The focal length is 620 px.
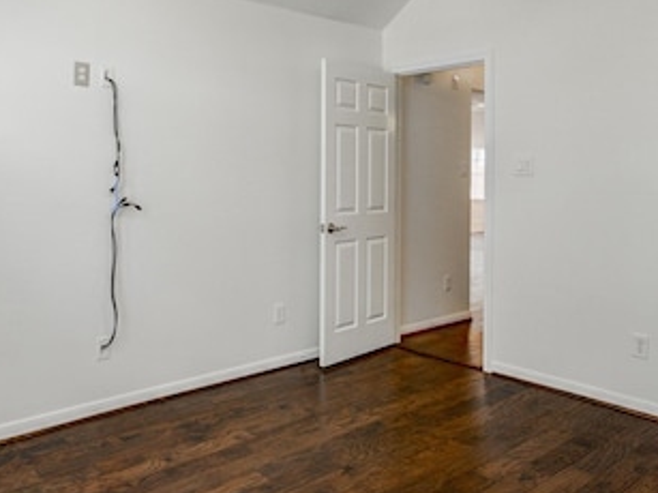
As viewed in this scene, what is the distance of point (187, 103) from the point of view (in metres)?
3.57

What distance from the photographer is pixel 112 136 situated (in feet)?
10.8

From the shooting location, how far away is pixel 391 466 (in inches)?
113

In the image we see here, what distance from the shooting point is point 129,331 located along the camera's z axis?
349 centimetres

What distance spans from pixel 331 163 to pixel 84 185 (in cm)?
160

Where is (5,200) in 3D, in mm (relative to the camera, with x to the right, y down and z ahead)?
(-1575, -233, 2960)

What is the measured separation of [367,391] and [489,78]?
2.11m

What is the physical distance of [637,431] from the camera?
3.27 metres

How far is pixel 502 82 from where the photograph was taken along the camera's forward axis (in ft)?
12.7

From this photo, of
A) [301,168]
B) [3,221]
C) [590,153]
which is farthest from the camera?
[301,168]

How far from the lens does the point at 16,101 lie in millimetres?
2932

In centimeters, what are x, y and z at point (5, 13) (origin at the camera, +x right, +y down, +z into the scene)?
(-157, -113, 285)

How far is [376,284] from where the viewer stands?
4.53m

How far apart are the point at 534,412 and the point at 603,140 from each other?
5.09 feet

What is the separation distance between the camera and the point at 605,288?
3559 millimetres

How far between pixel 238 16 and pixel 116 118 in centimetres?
107

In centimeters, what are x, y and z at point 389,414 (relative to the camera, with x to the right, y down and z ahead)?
(32, 88, 345)

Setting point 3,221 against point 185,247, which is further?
point 185,247

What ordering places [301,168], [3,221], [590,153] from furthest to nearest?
1. [301,168]
2. [590,153]
3. [3,221]

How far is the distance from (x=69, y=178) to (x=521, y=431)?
104 inches

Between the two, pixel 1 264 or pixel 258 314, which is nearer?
pixel 1 264

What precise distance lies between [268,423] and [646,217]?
2.28m

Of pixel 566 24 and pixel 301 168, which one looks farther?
pixel 301 168
